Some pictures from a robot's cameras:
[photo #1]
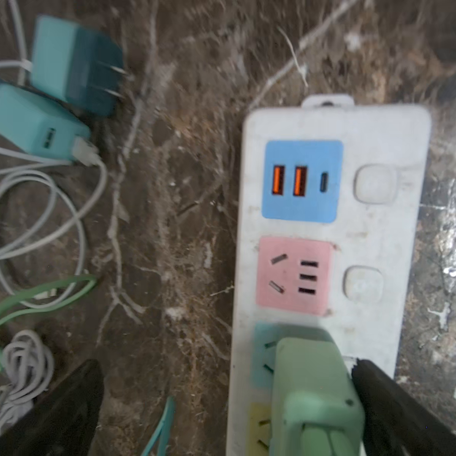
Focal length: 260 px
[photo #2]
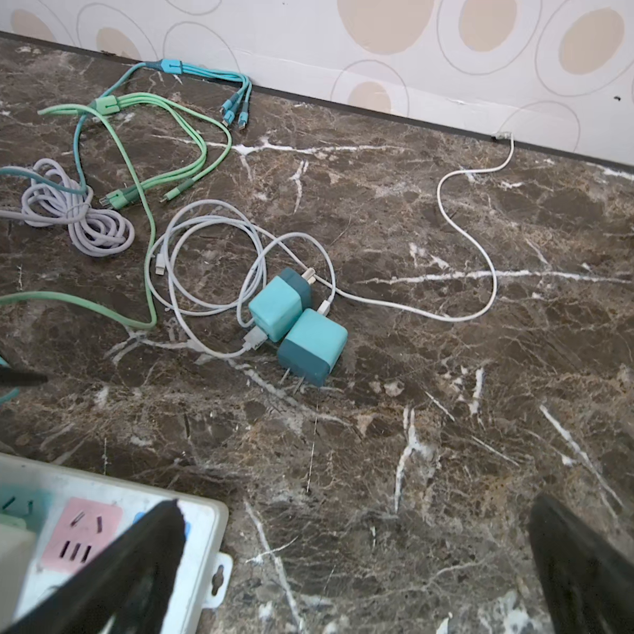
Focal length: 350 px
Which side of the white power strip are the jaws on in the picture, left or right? right
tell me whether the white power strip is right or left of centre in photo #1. right
